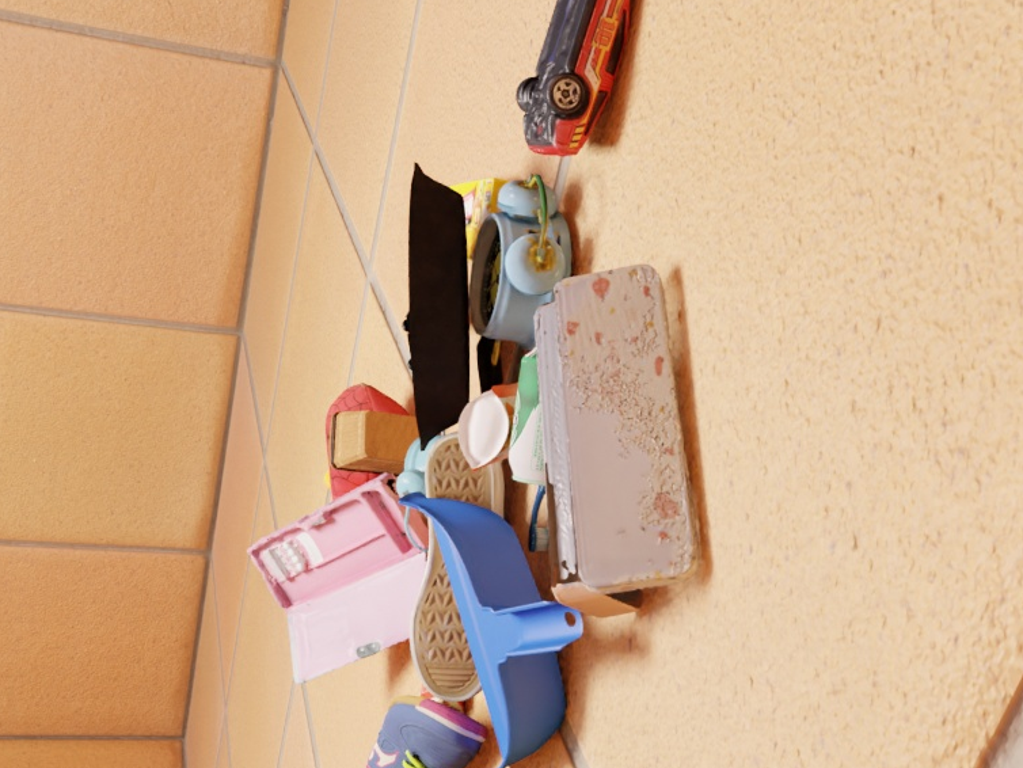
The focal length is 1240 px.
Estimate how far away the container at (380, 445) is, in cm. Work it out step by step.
Endpoints: (331, 438), (418, 438)
Actual size: about 9.2 cm
Size in the image = 418 - 331 = 87 px
Distance from the camera = focal length * actual size / size in the image = 1240 * 9.2 / 87 = 131.1 cm
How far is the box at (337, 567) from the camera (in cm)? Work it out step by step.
Endpoints: (281, 607), (422, 545)
Actual size: about 16.8 cm
Size in the image = sqrt((422 - 281)^2 + (607 - 545)^2) = 154 px
Distance from the camera = focal length * actual size / size in the image = 1240 * 16.8 / 154 = 135.3 cm
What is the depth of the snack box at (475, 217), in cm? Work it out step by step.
Endpoints: (466, 182), (466, 255)
Actual size: about 7.1 cm
Size in the image = 255 - 182 = 73 px
Distance from the camera = focal length * actual size / size in the image = 1240 * 7.1 / 73 = 120.6 cm
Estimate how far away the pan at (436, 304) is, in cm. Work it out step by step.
Endpoints: (427, 175), (425, 444)
Actual size: about 24.7 cm
Size in the image = sqrt((427 - 425)^2 + (444 - 175)^2) = 269 px
Distance from the camera = focal length * actual size / size in the image = 1240 * 24.7 / 269 = 113.9 cm
